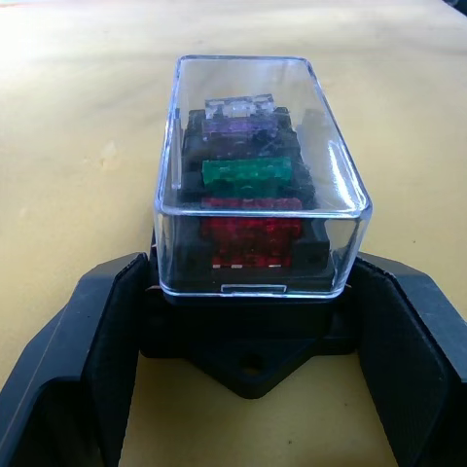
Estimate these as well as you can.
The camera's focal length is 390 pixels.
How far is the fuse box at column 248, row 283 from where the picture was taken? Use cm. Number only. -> 7.9
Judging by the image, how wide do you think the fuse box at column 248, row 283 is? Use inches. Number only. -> 1.7
